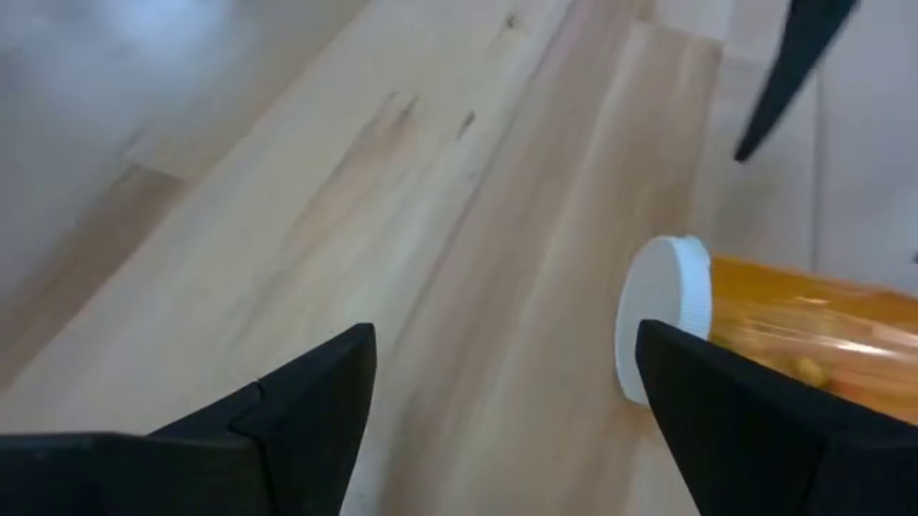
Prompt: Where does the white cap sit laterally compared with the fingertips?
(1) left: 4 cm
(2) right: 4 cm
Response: 2

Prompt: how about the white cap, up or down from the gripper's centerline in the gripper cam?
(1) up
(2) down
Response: 1

